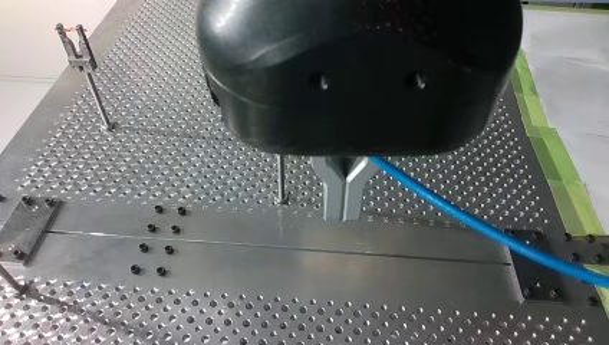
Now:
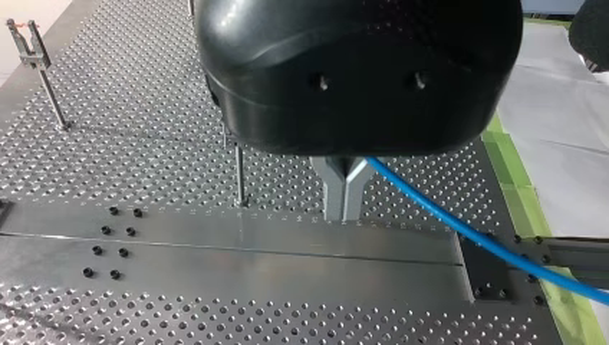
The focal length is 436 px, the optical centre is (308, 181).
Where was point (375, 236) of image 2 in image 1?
[418, 234]
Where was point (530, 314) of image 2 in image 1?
[584, 315]
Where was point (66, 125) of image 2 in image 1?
[111, 126]
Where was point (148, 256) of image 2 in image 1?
[193, 253]
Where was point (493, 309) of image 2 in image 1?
[544, 310]
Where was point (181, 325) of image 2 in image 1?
[226, 322]
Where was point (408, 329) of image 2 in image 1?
[455, 330]
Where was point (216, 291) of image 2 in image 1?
[259, 288]
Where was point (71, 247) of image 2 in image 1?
[118, 245]
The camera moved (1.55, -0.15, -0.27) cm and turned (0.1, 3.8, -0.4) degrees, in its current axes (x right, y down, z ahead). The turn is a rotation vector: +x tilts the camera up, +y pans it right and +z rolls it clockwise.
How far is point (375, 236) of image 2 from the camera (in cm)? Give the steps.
In image 1: (418, 234)
Lens distortion: small
Without the rotation = (418, 234) rotated by (-0.1, -3.8, 0.4) degrees = (387, 235)
Parallax in x = 387 − 375 = 12 px
Pixels from centre = 387 − 308 = 79 px
Depth = (focal length × move right − pixels from centre × move ahead) ÷ parallax = (436 × 1.55 − 79 × (-0.27)) ÷ 12 = (675.8 − (-21.33)) ÷ 12 = 697.13 ÷ 12 = 58.1 cm
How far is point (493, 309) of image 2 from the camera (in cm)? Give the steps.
In image 1: (544, 310)
Lens distortion: small
Without the rotation = (544, 310) rotated by (-0.1, -3.8, 0.4) degrees = (507, 308)
Parallax in x = 507 − 493 = 14 px
Pixels from centre = 507 − 308 = 199 px
Depth = (focal length × move right − pixels from centre × move ahead) ÷ parallax = (436 × 1.55 − 199 × (-0.27)) ÷ 14 = (675.8 − (-53.73)) ÷ 14 = 729.53 ÷ 14 = 52.1 cm
